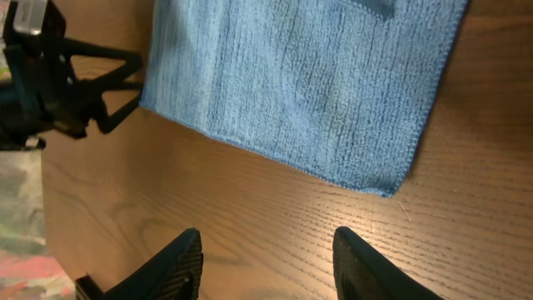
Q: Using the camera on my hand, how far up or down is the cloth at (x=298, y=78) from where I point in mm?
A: up 37 millimeters
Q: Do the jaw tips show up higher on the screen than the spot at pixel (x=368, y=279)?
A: yes
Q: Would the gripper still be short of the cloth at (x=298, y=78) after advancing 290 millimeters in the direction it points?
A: no
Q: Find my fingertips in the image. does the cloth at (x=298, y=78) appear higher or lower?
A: higher
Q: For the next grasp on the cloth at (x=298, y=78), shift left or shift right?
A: right
